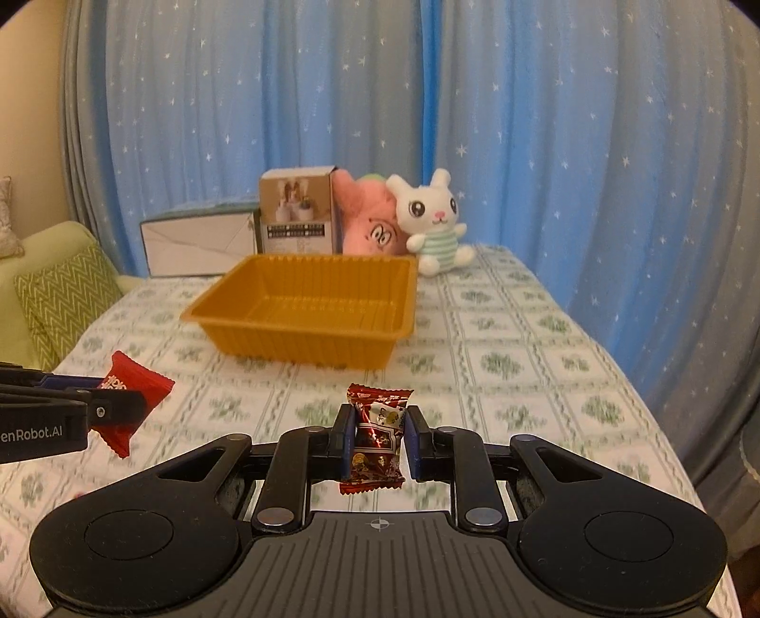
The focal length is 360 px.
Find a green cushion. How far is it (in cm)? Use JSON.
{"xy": [80, 282], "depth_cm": 94.3}
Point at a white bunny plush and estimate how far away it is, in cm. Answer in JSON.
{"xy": [426, 211], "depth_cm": 58.4}
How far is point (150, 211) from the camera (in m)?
1.10
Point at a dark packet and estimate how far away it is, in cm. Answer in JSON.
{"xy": [375, 458], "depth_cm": 13.3}
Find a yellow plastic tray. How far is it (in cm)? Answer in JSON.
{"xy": [315, 310], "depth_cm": 52.7}
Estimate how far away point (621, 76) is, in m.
0.52
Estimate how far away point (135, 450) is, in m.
0.29
